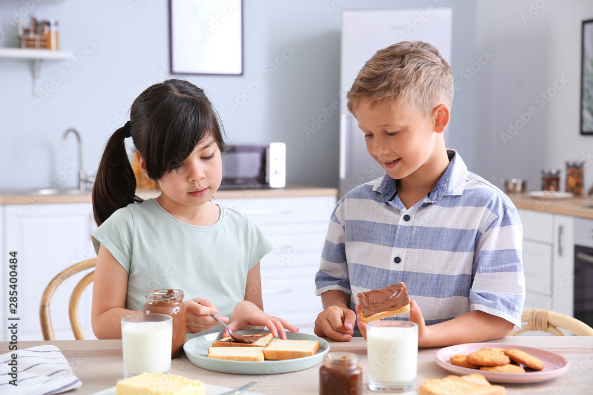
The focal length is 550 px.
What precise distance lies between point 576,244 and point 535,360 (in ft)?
6.09

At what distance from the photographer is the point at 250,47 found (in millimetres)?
3459

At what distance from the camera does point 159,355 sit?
0.78 meters

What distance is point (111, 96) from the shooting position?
10.6ft

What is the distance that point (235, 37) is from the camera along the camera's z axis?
342 centimetres

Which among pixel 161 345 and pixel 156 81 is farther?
pixel 156 81

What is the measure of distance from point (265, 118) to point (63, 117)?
3.92ft

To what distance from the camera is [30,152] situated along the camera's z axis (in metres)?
3.12

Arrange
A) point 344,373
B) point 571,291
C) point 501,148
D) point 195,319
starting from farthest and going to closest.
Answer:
point 501,148
point 571,291
point 195,319
point 344,373

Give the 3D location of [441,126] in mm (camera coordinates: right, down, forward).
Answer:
(298, -146, 1134)

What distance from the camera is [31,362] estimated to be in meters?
0.84

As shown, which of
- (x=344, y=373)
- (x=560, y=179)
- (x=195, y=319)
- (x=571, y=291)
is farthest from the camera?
(x=560, y=179)

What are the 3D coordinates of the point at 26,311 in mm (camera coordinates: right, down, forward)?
(-1312, 553, 2676)

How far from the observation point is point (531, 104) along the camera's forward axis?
11.1ft

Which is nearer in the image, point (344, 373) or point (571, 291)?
point (344, 373)

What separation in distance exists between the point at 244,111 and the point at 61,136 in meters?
1.08

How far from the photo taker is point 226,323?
3.20 ft

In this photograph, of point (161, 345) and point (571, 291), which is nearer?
point (161, 345)

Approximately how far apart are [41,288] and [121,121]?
3.55 feet

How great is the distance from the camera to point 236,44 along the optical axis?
3.42 m

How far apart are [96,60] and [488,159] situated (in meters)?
2.58

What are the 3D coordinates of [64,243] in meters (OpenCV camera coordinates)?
(-1.14, 0.23, 2.72)

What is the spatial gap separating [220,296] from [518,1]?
121 inches
